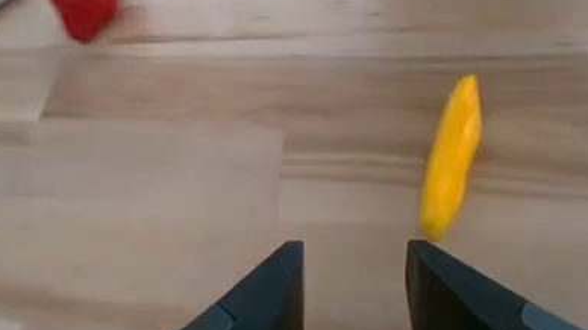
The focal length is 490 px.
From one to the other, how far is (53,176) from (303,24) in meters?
0.13

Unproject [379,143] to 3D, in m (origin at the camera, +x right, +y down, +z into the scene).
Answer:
(0.034, -0.009, 0.191)

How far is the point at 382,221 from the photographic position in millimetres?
175

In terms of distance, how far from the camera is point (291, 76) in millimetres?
216

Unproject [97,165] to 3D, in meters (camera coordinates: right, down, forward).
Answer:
(-0.084, 0.000, 0.213)

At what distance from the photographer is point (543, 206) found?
16.5 cm

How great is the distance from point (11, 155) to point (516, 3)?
0.23 metres

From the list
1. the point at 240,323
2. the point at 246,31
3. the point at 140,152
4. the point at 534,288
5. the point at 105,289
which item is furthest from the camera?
the point at 246,31

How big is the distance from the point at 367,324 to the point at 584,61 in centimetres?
13.4

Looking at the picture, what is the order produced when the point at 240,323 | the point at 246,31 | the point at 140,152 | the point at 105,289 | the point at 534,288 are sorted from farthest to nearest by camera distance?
the point at 246,31
the point at 140,152
the point at 105,289
the point at 534,288
the point at 240,323

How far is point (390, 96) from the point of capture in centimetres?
20.0

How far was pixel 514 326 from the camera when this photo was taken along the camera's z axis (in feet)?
0.21

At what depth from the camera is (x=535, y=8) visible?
0.681ft

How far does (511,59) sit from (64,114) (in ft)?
0.65

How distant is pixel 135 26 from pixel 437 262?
0.697ft

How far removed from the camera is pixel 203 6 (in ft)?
0.81

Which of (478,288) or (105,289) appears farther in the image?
(105,289)

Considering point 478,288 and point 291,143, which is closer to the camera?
point 478,288

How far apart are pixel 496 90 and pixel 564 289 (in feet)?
0.27

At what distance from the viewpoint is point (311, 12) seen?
23.2 centimetres

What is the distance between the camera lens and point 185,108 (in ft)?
0.72

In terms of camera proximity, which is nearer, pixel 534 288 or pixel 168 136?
pixel 534 288

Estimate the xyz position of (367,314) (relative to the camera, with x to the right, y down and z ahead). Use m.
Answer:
(0.024, 0.049, 0.160)
